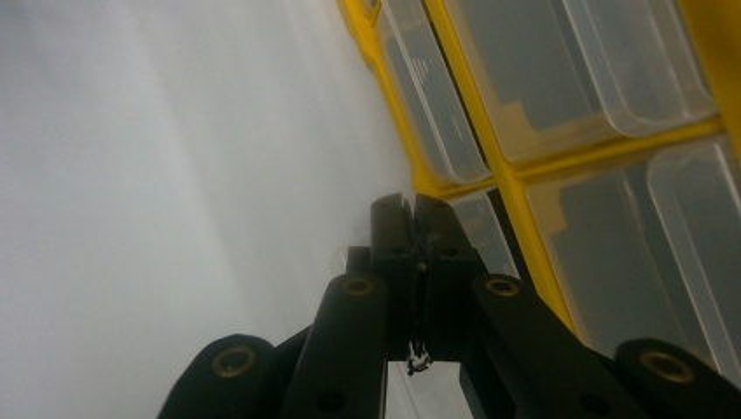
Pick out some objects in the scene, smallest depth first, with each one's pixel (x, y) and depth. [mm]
1. clear plastic drawer: [434, 109], 179 mm
2. clear plastic drawer: [484, 227], 190 mm

